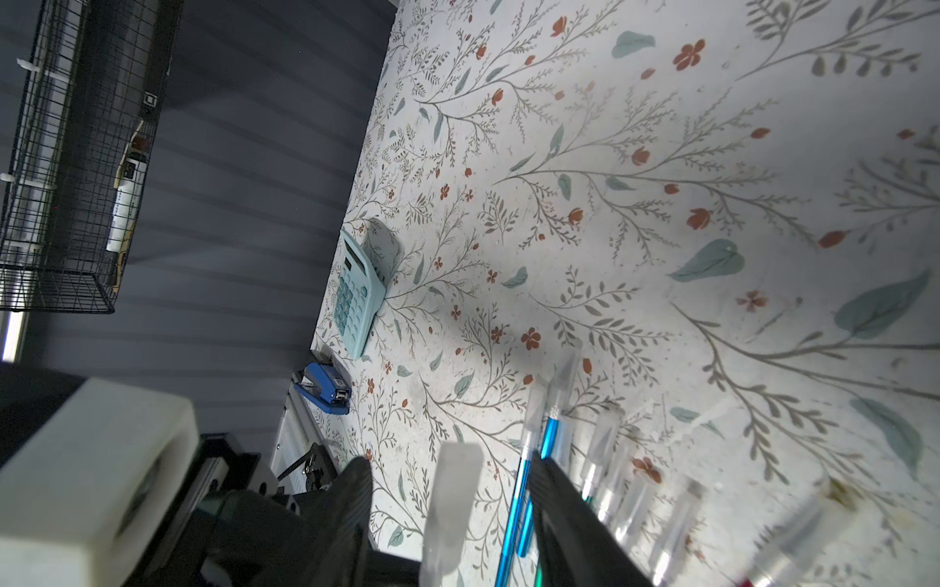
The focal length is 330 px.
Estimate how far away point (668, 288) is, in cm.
19.3
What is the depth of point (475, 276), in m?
0.32
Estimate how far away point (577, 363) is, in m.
0.22
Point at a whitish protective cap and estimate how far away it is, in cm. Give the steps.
Position in the image: (566, 370)
Edge pixels: (551, 417), (573, 345)
Size in pixels = sqrt((573 - 551)^2 + (417 - 345)^2) = 75 px
Real size ≈ 4.8 cm
Depth = focal length * real size / size in pixels = 330 * 4.8 / 75 = 21.1 cm
